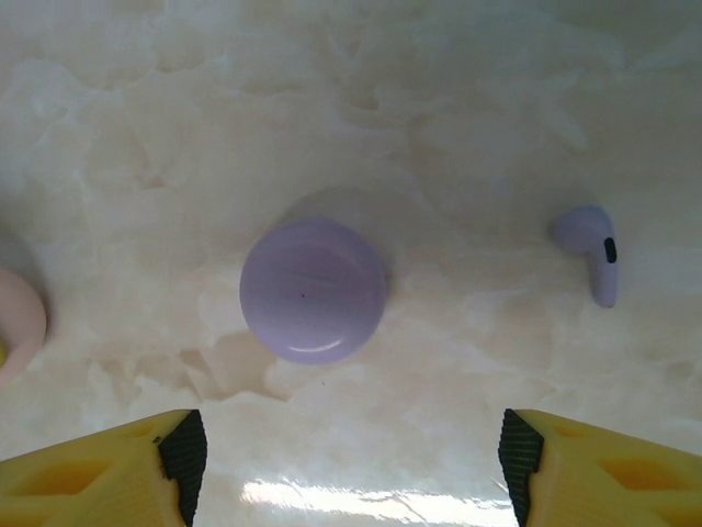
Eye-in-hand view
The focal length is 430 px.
1. Describe the lilac earbud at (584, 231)'s position with the gripper's fingertips as the reference point: three values x, y, z in m, camera axes x right, y down, z forward.
0.070, -0.047, 0.037
